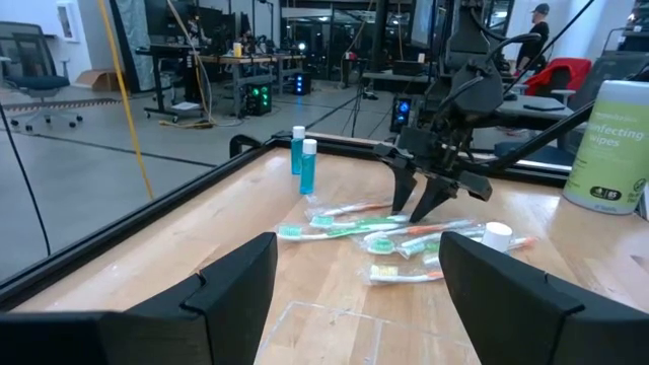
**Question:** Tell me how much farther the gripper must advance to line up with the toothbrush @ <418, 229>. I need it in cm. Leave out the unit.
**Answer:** 32.8

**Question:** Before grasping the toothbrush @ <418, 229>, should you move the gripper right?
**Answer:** Yes.

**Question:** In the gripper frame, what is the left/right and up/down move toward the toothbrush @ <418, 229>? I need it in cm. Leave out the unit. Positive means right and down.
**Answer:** [12.0, 16.6]

